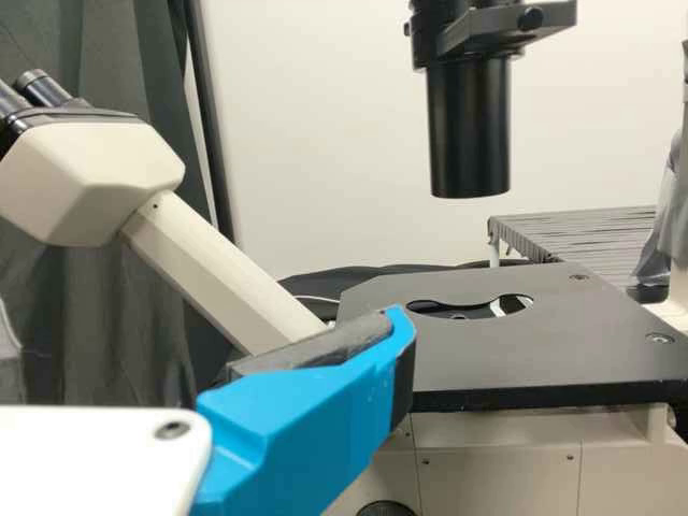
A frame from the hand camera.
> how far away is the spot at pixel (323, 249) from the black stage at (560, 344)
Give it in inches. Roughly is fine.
43 inches
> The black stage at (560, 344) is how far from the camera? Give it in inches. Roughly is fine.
10 inches
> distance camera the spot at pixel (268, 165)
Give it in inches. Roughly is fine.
50 inches
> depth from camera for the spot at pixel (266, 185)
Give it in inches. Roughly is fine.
51 inches
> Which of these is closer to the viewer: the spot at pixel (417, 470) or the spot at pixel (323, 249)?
the spot at pixel (417, 470)
